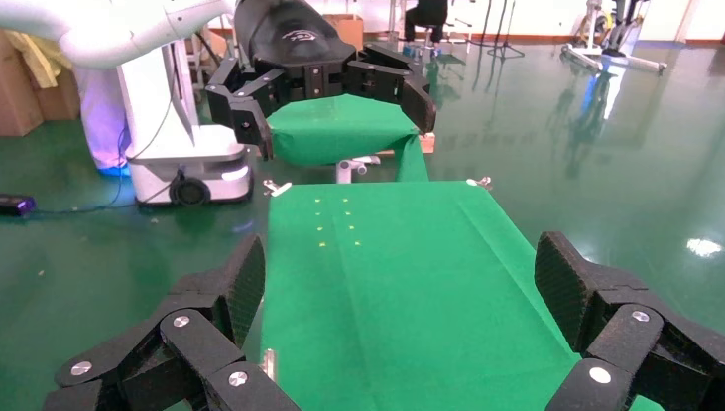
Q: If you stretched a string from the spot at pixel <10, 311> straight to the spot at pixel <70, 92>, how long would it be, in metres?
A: I get 2.06 metres.
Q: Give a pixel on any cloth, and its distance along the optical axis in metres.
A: <397, 276>, 0.84 metres
